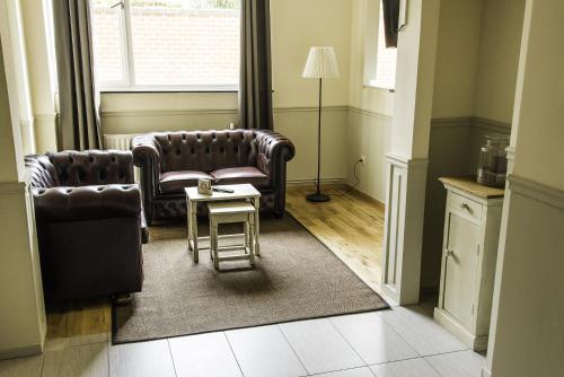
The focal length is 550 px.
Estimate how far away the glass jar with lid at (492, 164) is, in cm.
288.7
